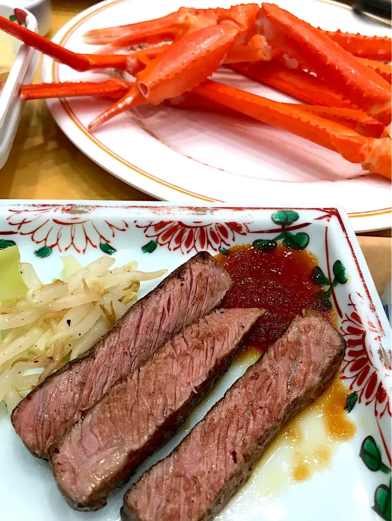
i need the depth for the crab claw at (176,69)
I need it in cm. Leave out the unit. 26.1
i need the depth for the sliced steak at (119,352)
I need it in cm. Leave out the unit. 19.4
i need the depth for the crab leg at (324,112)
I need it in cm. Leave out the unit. 27.3
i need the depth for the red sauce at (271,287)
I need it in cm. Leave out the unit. 21.8
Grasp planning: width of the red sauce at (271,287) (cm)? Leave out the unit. 4.8
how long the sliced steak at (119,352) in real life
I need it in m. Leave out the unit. 0.101
